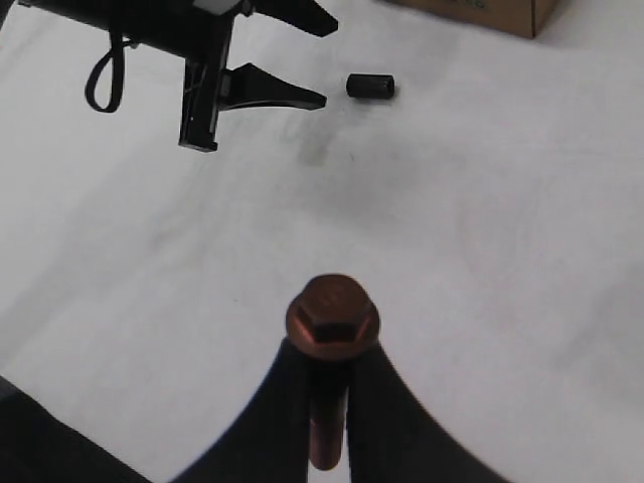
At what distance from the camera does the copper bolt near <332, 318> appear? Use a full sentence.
The image puts the copper bolt near <332, 318> at a depth of 9.2 cm.

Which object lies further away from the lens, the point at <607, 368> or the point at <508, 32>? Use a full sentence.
Out of the point at <607, 368> and the point at <508, 32>, the one further from the camera is the point at <508, 32>.

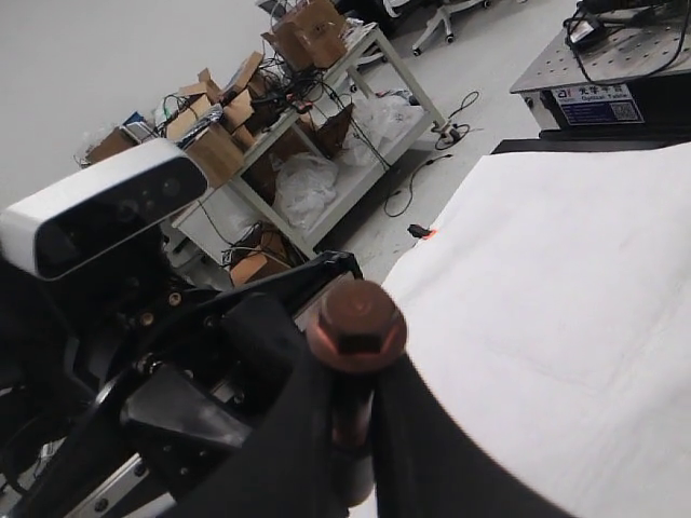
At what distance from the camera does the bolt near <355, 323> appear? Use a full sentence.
The image puts the bolt near <355, 323> at a depth of 10.0 cm.

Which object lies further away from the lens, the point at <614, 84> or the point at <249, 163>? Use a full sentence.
Out of the point at <614, 84> and the point at <249, 163>, the one further from the camera is the point at <249, 163>.

